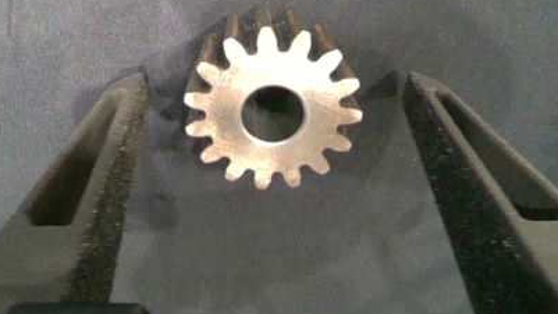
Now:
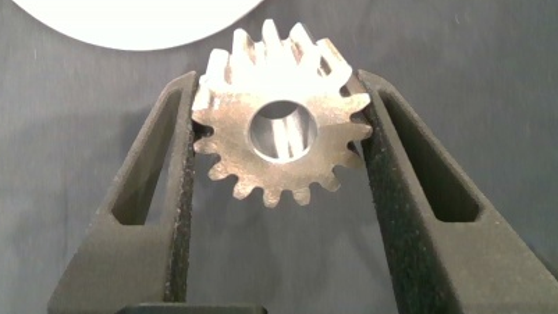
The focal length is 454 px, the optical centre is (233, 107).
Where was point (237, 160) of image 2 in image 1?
moved
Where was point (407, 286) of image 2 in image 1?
on the gripper
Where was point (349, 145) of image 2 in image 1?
on the gripper
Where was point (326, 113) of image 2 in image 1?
moved
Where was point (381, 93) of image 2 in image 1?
on the gripper
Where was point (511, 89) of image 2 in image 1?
out of view
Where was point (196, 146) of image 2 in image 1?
on the gripper
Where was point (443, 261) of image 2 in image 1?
on the gripper
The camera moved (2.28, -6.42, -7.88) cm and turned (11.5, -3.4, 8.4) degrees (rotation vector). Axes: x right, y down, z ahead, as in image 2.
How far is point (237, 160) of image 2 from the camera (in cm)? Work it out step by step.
In image 1: it moved, so can't triangulate
Estimated depth ~ 10.6 cm
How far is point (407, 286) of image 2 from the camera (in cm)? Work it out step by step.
In image 1: it moves with the camera, so can't triangulate
Estimated depth ~ 8.1 cm
